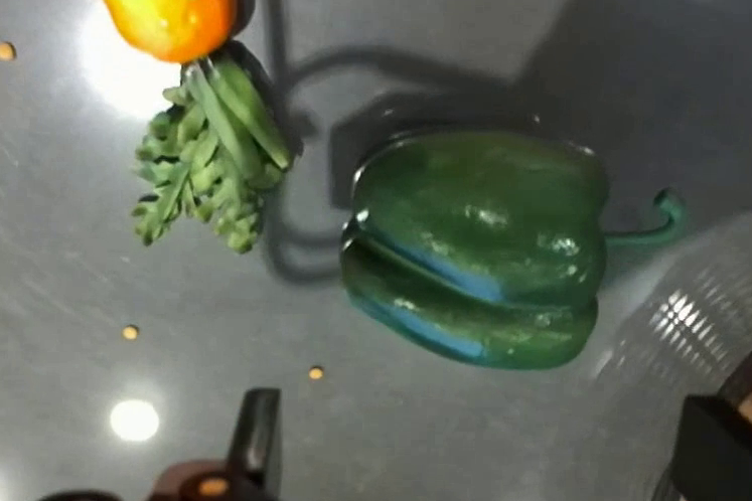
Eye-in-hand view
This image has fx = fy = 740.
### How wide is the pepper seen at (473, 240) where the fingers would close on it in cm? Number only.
7.9

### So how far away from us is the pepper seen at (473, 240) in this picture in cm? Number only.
21.1

